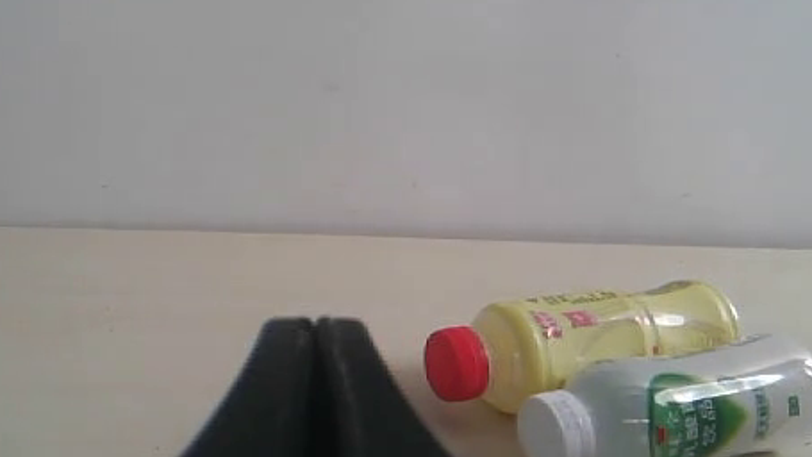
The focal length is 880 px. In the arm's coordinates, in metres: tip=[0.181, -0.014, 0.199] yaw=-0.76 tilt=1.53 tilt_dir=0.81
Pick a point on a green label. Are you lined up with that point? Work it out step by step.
Green label: pixel (695, 420)
Going straight down, the gripper lands: below the picture
Gap right in the picture ≈ 0.210 m
Gap up in the picture ≈ 0.261 m
Picture right, in the arm's axes = (cos(yaw), sin(yaw)) = (cos(-0.76), sin(-0.76)) = (0.725, -0.689)
Picture up, in the arm's axes = (-sin(yaw), cos(yaw)) = (0.689, 0.725)
Move = gap right · picture right + gap up · picture up = 0.210 · (0.725, -0.689) + 0.261 · (0.689, 0.725) = (0.332, 0.045) m
Goal = tip + move = (0.181, -0.014) + (0.332, 0.045) = (0.513, 0.031) m
Length of the move = √(0.332² + 0.045²) = 0.335 m
Lined up (within 0.02 m)? 0.335 ≥ 0.02, so no
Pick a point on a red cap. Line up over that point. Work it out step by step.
Red cap: pixel (455, 359)
Going straight down, the gripper lands: below the picture
Gap right in the picture ≈ 0.097 m
Gap up in the picture ≈ 0.310 m
Picture right, in the arm's axes = (cos(yaw), sin(yaw)) = (cos(-0.76), sin(-0.76)) = (0.725, -0.689)
Picture up, in the arm's axes = (-sin(yaw), cos(yaw)) = (0.689, 0.725)
Move = gap right · picture right + gap up · picture up = 0.097 · (0.725, -0.689) + 0.310 · (0.689, 0.725) = (0.284, 0.158) m
Goal = tip + move = (0.181, -0.014) + (0.284, 0.158) = (0.465, 0.144) m
Length of the move = √(0.284² + 0.158²) = 0.325 m
Lined up before moving (within 0.02 m)? 0.325 ≥ 0.02, so no
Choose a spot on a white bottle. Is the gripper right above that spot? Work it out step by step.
White bottle: pixel (630, 422)
Going straight down, the gripper lands: below the picture
Gap right in the picture ≈ 0.173 m
Gap up in the picture ≈ 0.253 m
Picture right, in the arm's axes = (cos(yaw), sin(yaw)) = (cos(-0.76), sin(-0.76)) = (0.725, -0.689)
Picture up, in the arm's axes = (-sin(yaw), cos(yaw)) = (0.689, 0.725)
Move = gap right · picture right + gap up · picture up = 0.173 · (0.725, -0.689) + 0.253 · (0.689, 0.725) = (0.300, 0.064) m
Goal = tip + move = (0.181, -0.014) + (0.300, 0.064) = (0.481, 0.050) m
Length of the move = √(0.300² + 0.064²) = 0.307 m
Lined up (within 0.02 m)? 0.307 ≥ 0.02, so no
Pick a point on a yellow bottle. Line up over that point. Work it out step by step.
Yellow bottle: pixel (520, 350)
Going straight down, the gripper lands: below the picture
Gap right in the picture ≈ 0.132 m
Gap up in the picture ≈ 0.310 m
Picture right, in the arm's axes = (cos(yaw), sin(yaw)) = (cos(-0.76), sin(-0.76)) = (0.725, -0.689)
Picture up, in the arm's axes = (-sin(yaw), cos(yaw)) = (0.689, 0.725)
Move = gap right · picture right + gap up · picture up = 0.132 · (0.725, -0.689) + 0.310 · (0.689, 0.725) = (0.309, 0.134) m
Goal = tip + move = (0.181, -0.014) + (0.309, 0.134) = (0.490, 0.120) m
Length of the move = √(0.309² + 0.134²) = 0.337 m
Lined up before moving (within 0.02 m)? 0.337 ≥ 0.02, so no
